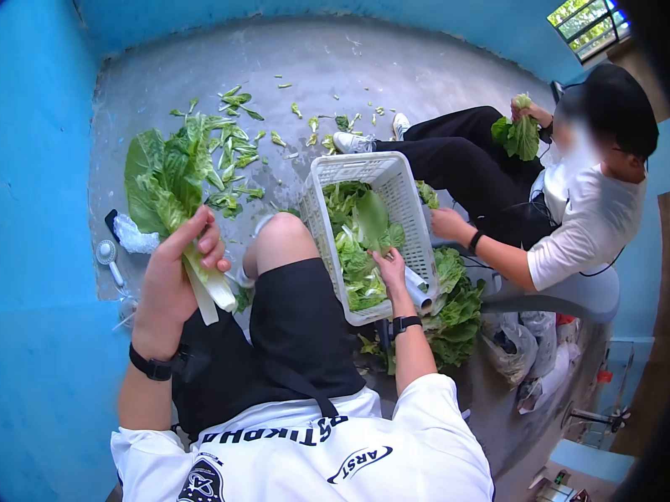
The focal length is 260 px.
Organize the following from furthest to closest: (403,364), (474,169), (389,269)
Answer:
(474,169)
(389,269)
(403,364)

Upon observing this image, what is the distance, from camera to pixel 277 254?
42.0cm

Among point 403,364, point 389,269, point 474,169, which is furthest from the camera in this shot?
point 474,169

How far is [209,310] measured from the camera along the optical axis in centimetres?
25.8

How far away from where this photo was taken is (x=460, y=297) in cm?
83.7

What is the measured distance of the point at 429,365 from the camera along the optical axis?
0.432 m

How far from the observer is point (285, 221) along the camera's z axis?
44.1cm

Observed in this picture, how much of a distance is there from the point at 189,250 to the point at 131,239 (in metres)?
0.790

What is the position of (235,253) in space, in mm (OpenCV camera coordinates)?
(-376, 11, 926)

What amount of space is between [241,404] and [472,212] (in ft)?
2.882

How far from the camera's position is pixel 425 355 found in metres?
0.450

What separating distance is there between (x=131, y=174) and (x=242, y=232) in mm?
727

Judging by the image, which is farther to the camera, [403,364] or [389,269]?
[389,269]

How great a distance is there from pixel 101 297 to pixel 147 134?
0.885 meters

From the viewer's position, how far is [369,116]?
118.2cm

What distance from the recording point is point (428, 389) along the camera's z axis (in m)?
0.345

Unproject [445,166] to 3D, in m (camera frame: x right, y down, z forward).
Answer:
(0.380, -0.283, 0.781)

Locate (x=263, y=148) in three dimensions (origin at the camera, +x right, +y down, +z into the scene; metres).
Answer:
(-0.297, -0.440, 1.007)

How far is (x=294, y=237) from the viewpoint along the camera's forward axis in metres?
0.432

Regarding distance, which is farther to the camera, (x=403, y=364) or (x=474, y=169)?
(x=474, y=169)

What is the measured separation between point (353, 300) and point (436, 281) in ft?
0.980

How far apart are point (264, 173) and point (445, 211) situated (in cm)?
71.2
